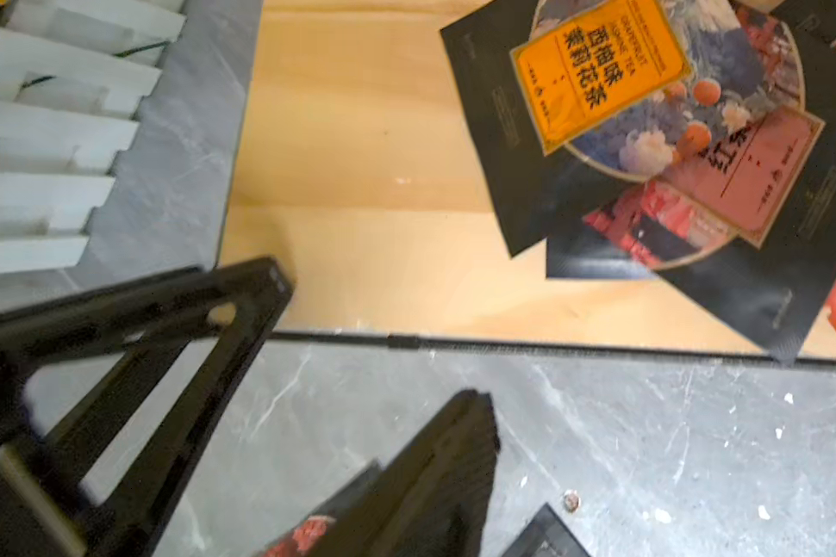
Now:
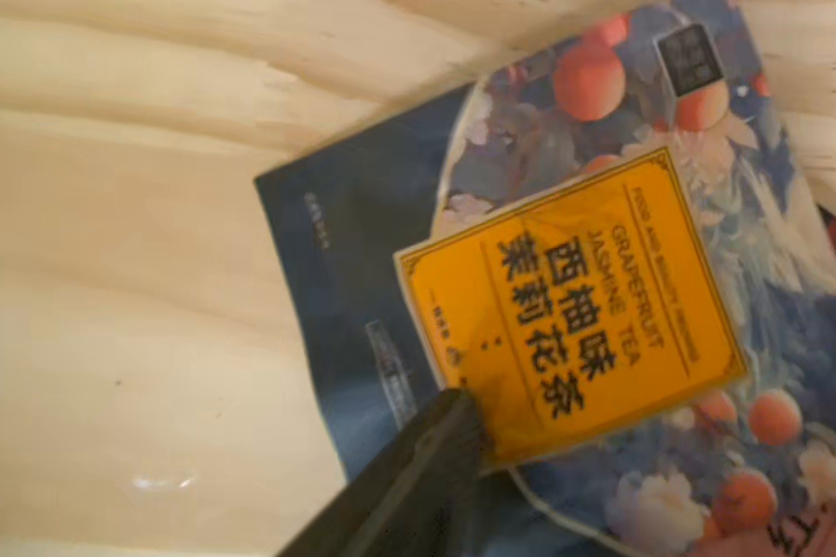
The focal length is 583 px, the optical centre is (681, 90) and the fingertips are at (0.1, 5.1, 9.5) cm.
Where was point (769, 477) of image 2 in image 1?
[706, 124]
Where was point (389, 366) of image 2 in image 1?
[502, 110]
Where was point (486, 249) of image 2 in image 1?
[557, 38]
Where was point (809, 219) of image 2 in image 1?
out of view
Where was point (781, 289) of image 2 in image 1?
[707, 31]
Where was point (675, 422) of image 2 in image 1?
[654, 99]
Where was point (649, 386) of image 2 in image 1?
[640, 84]
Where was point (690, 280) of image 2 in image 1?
[660, 33]
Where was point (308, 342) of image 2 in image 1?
[469, 97]
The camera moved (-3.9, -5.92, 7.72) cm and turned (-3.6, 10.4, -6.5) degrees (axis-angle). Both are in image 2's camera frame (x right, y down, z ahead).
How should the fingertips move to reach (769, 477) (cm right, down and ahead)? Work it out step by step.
Same point in image 1: (706, 124)
Lens distortion: small
With the camera's turn undone = (706, 124) rotated by (3.6, -10.4, 6.5) degrees = (598, 84)
Shift in y = 84 - 477 = -393 px
Pixels from centre = 84 - 90 = -6 px
Depth = (focal length * move down - pixels from centre * move ahead) / shift = (583 * (-5.92) - (-6) * 7.72) / (-393) = (-3451.36 - (-46.32)) / (-393) = -3405.04 / (-393) = 8.7 cm
Right of the camera ≈ 1.3 cm
Down from the camera ≈ 5.4 cm
From the fingertips = (right, down, depth) - fingertips = (1.3, 5.4, 8.7) - (0.1, 5.1, 9.5) = (1.2, 0.3, -0.8) cm
Would the fingertips close on that exact spot? yes
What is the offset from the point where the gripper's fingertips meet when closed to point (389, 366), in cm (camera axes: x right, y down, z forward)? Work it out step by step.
Same point in image 1: (502, 110)
Lens distortion: small
With the camera's turn undone = (502, 110) rotated by (3.6, -10.4, 6.5) degrees = (379, 45)
Shift in y = 45 - 366 = -321 px
Pixels from centre = 45 - 90 = -45 px
Depth = (focal length * move down - pixels from centre * move ahead) / shift = (583 * (-5.92) - (-45) * 7.72) / (-321) = (-3451.36 - (-347.4)) / (-321) = -3103.96 / (-321) = 9.7 cm
Right of the camera ≈ -4.9 cm
Down from the camera ≈ 4.3 cm
From the fingertips = (right, down, depth) - fingertips = (-4.9, 4.3, 9.7) - (0.1, 5.1, 9.5) = (-5.0, -0.8, 0.2) cm
Would the fingertips close on that exact spot? maybe
